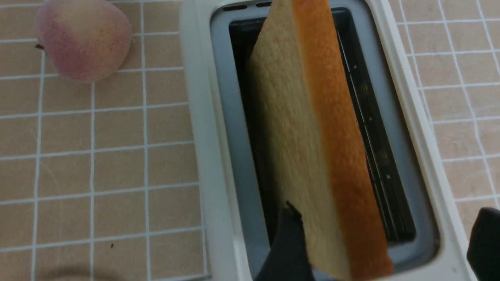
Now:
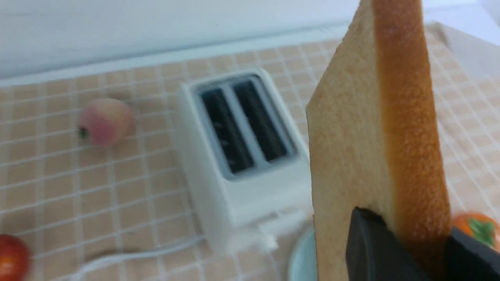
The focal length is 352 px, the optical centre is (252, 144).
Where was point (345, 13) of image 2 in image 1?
out of view
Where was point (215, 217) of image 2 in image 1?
out of view
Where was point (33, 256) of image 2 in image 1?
out of view
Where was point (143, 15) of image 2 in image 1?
out of view
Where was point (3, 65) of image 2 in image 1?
out of view
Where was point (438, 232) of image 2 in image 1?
on the gripper
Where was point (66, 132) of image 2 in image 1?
[35, 42]
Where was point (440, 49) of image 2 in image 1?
out of view
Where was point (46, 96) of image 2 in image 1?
out of view
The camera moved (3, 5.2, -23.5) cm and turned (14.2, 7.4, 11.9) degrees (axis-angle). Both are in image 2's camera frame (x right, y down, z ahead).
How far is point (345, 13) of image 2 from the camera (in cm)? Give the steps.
Match in image 1: out of view, so can't triangulate
Depth ≈ 76.9 cm
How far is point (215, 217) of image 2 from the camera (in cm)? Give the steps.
Match in image 1: out of view, so can't triangulate
Depth ≈ 39.5 cm
